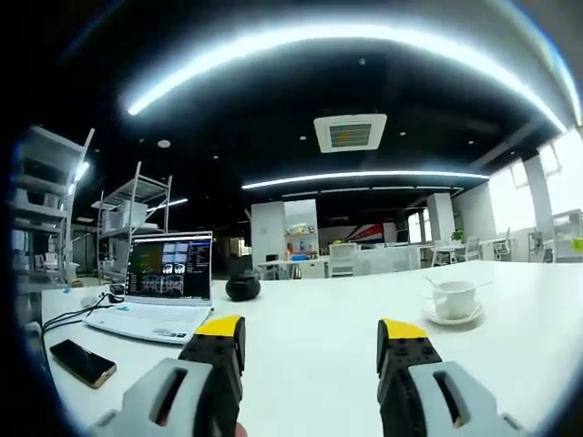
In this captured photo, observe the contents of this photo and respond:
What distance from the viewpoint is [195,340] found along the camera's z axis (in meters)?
0.073

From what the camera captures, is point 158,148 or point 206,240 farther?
point 158,148

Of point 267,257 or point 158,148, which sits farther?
point 267,257

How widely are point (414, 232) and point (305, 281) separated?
5574 millimetres

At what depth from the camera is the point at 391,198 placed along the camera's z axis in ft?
17.785

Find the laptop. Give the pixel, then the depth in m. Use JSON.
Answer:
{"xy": [164, 289], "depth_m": 0.452}

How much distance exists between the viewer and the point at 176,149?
7.738 ft

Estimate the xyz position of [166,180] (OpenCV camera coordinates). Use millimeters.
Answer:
(-3055, -1153, 3250)

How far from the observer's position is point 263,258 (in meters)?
5.438

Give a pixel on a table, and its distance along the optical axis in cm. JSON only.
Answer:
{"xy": [309, 309], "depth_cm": 51.6}

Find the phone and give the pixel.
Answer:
(82, 362)

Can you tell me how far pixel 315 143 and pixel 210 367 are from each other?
10.197 ft

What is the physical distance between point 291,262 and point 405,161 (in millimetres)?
3000

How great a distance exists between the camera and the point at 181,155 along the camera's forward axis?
2.538 m

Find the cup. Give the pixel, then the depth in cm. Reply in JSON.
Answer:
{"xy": [453, 299], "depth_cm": 25.9}

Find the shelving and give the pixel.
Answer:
(127,218)

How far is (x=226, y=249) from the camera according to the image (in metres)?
5.221

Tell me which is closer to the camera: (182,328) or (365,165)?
(182,328)

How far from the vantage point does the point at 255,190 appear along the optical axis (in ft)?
15.424

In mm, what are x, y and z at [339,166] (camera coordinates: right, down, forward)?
(645, -1337, 3617)

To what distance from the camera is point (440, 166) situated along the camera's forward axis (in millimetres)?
3378

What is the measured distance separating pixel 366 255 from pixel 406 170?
11.381 feet
